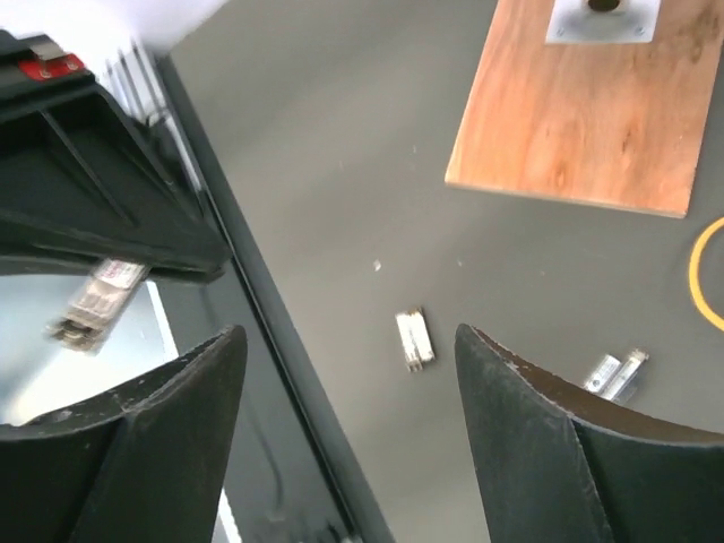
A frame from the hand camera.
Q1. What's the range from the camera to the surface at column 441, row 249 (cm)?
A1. The camera is 46.7 centimeters from the surface at column 441, row 249.

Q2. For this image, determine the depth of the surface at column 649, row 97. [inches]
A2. I'd say 16.4 inches.

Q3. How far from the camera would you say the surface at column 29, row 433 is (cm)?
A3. 6.3 centimeters or so.

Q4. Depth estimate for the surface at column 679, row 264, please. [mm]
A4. I'd estimate 383 millimeters.

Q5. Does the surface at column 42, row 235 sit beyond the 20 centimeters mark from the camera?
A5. Nope.

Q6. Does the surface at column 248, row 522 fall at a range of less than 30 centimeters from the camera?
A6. Nope.

